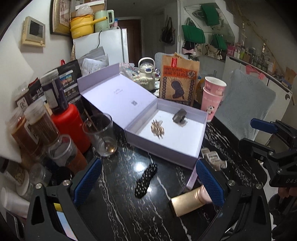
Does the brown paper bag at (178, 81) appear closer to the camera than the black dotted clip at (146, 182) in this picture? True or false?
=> false
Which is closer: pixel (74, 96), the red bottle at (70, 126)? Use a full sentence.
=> From the camera's viewpoint, the closer of pixel (74, 96) and the red bottle at (70, 126) is the red bottle at (70, 126).
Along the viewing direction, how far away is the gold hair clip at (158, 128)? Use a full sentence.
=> The distance from the camera to the gold hair clip at (158, 128) comes out to 39.1 cm.
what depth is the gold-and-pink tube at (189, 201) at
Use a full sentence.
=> The photo places the gold-and-pink tube at (189, 201) at a depth of 19.4 cm.
